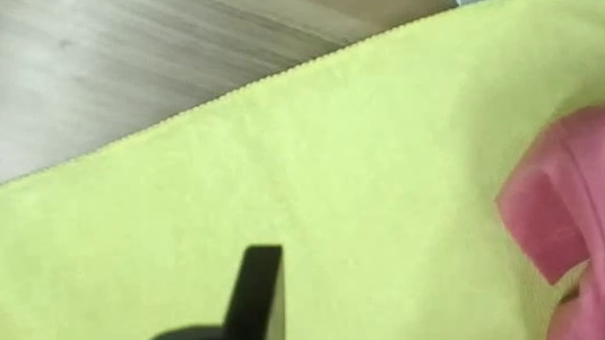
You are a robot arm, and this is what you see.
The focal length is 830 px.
Operator: So how far away from us is the yellow cloth at pixel <349, 202> in this picture? (Unit: inches) No need to be exact. Number only.
Robot: 13
Operator: Is the spot at pixel <106, 249> in excess of 9 in from the lens?
Robot: Yes.
Operator: Let me know the depth of the spot at pixel <560, 297>. (Unit: inches) No need to be exact. Number only.
Robot: 13
Operator: i need the depth for the spot at pixel <351, 221>
(Unit: inches) No need to be exact. Number only.
Robot: 13
Operator: Distance of the spot at pixel <26, 164> from the lens? (Unit: inches) No need to be exact. Number only.
Robot: 14
Operator: Estimate the distance between the camera and the spot at pixel <37, 33>. (Unit: inches) No need to be exact. Number only.
Robot: 13
